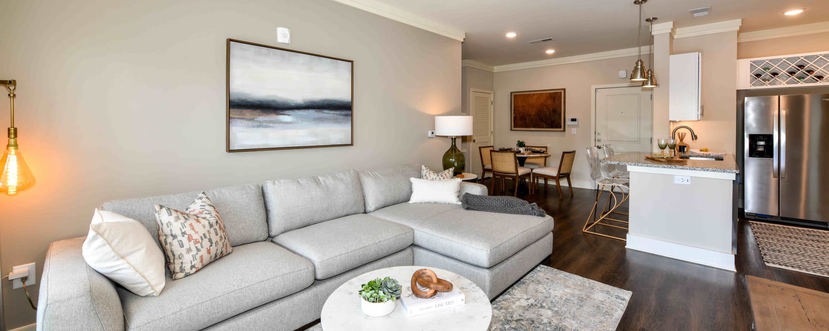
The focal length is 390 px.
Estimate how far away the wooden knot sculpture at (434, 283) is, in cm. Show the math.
Edges: (410, 284), (452, 284)
Physical size ~ 18.6 cm
Size in pixels = 452 - 410 = 42 px
Depth = focal length * physical size / size in pixels = 390 * 18.6 / 42 = 172.7 cm
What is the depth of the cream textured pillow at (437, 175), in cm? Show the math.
Edges: (420, 171), (453, 174)
Physical size ~ 32.4 cm
Size in pixels = sqrt((453 - 420)**2 + (174 - 171)**2) = 33 px
Depth = focal length * physical size / size in pixels = 390 * 32.4 / 33 = 382.9 cm
